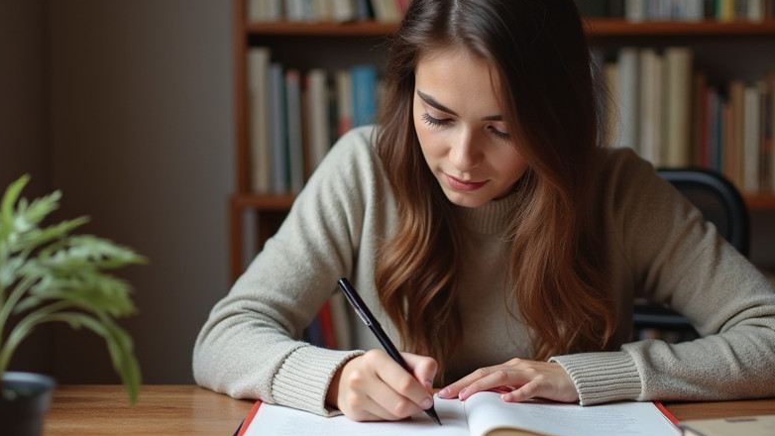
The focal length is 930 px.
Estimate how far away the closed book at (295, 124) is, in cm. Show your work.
Edge pixels: (291, 69), (297, 193)
Physical size ≈ 29.9 cm
Size in pixels = √((297 - 291)² + (193 - 69)²) = 124 px
Distance = focal length × physical size / size in pixels = 930 × 29.9 / 124 = 224.2 cm
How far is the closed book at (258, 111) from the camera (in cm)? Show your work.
Edge pixels: (258, 47), (259, 193)
Physical size ≈ 35.0 cm
Size in pixels = √((259 - 258)² + (193 - 47)²) = 146 px
Distance = focal length × physical size / size in pixels = 930 × 35.0 / 146 = 222.9 cm
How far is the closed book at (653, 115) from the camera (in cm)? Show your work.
Edge pixels: (652, 50), (652, 163)
Physical size ≈ 27.4 cm
Size in pixels = 163 - 50 = 113 px
Distance = focal length × physical size / size in pixels = 930 × 27.4 / 113 = 225.5 cm
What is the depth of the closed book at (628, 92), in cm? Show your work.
Edge pixels: (628, 48), (625, 146)
Physical size ≈ 23.7 cm
Size in pixels = √((628 - 625)² + (146 - 48)²) = 98 px
Distance = focal length × physical size / size in pixels = 930 × 23.7 / 98 = 224.9 cm
